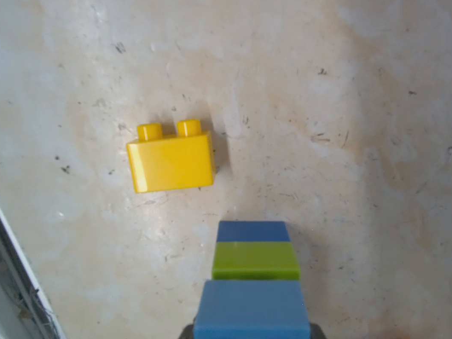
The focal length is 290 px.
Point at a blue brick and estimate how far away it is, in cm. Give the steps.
Position in the image: (233, 230)
Edge pixels: (218, 231), (287, 231)
Size in pixels = 287 - 218 = 69 px
Physical size ~ 3.0 cm
Depth = focal length * physical size / size in pixels = 290 * 3.0 / 69 = 12.6 cm
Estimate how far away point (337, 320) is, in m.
0.15
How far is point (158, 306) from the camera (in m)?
0.14
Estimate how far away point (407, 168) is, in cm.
13.1
